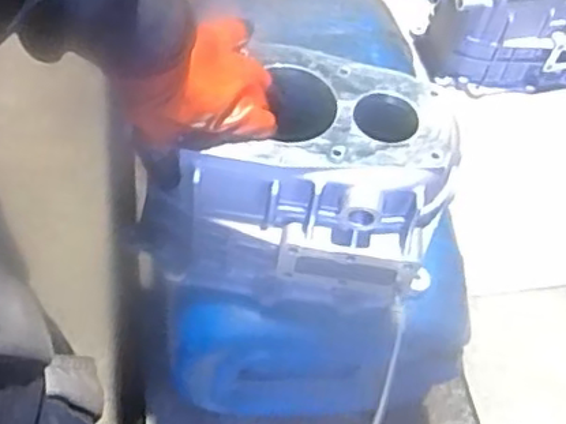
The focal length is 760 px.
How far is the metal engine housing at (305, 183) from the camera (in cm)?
63.9
